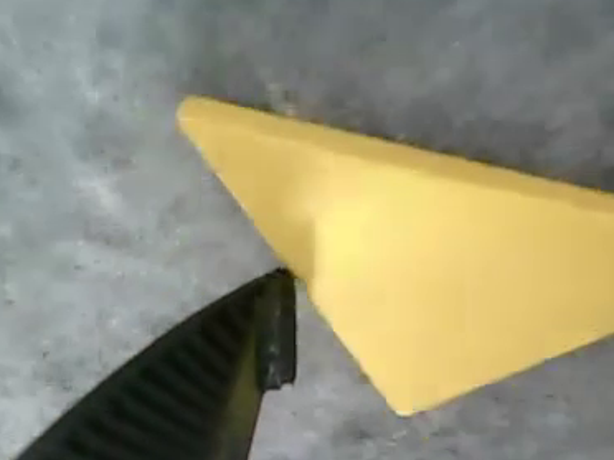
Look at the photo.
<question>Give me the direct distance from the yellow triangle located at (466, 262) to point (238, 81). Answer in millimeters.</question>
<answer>Somewhere around 49 mm.</answer>
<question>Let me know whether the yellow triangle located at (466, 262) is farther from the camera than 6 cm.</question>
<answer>yes</answer>
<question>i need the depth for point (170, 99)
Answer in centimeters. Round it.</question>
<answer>12 cm from the camera.</answer>
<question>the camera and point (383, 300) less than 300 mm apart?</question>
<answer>yes</answer>
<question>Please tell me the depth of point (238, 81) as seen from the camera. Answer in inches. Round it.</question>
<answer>Approximately 5 in.</answer>
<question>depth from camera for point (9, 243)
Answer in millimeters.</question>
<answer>Approximately 141 mm.</answer>
